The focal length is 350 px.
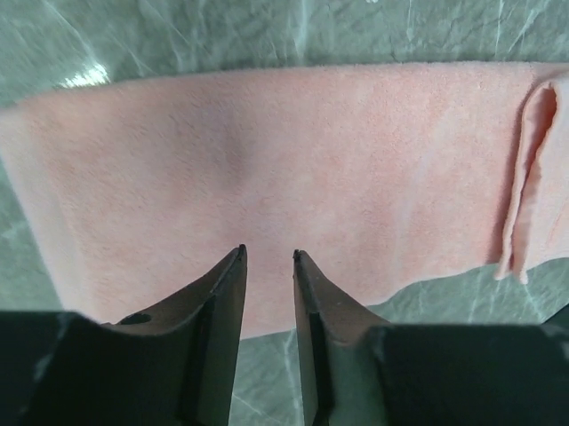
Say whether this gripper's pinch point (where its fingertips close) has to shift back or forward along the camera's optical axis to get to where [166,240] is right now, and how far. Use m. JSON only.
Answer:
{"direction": "forward", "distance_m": 0.060}

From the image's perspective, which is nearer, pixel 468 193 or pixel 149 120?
pixel 149 120

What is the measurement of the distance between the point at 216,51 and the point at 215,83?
0.053 feet

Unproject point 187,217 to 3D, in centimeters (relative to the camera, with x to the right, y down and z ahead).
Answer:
(-5.8, 0.2, 20.9)

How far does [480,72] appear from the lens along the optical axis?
0.767 feet

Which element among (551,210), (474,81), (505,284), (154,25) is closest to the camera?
(154,25)

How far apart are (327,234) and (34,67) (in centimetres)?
18.4

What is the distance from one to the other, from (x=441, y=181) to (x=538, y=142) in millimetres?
92

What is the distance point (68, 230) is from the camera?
0.188m

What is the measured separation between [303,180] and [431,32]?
0.129 m

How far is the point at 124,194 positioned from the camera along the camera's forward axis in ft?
0.630

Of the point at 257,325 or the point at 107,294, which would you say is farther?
the point at 257,325

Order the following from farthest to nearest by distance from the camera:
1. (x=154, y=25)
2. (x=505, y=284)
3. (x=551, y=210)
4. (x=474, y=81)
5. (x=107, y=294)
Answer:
(x=505, y=284) → (x=551, y=210) → (x=474, y=81) → (x=107, y=294) → (x=154, y=25)

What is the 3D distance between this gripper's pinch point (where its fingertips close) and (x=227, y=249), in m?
0.075

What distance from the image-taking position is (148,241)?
8.12 inches

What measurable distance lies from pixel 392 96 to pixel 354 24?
0.161 ft

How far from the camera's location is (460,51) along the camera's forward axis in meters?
0.237

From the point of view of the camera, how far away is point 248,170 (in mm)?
213

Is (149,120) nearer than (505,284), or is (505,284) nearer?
(149,120)

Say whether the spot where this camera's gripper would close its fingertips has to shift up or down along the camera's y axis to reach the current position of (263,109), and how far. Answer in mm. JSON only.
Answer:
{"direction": "up", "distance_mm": 79}

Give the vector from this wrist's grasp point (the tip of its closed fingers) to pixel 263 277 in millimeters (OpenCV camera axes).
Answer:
(-7, 23, 82)

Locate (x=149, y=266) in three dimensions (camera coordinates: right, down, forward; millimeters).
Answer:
(-81, 31, 211)

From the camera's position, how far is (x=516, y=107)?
0.847 ft

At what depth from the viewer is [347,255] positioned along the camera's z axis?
250 millimetres

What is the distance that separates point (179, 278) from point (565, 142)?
319 mm

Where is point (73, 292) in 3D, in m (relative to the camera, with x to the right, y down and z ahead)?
(-0.122, 0.045, 0.201)

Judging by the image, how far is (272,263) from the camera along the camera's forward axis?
9.02 inches
